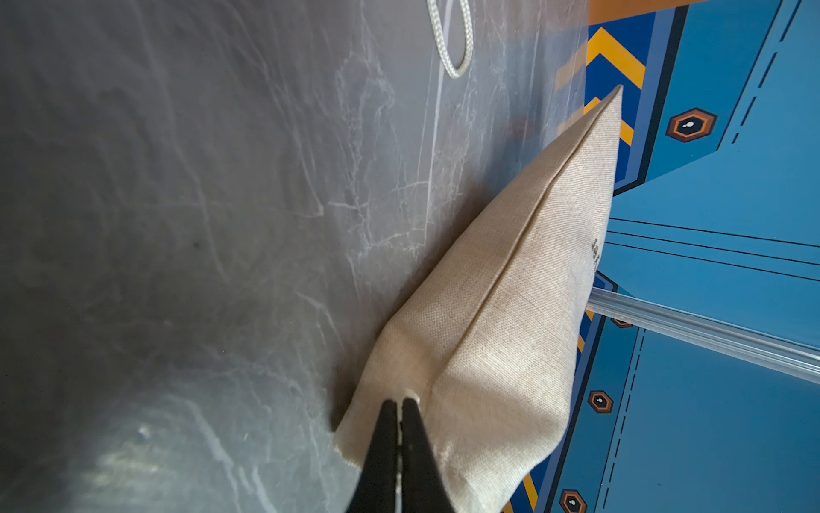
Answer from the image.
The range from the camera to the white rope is 13.9 cm.
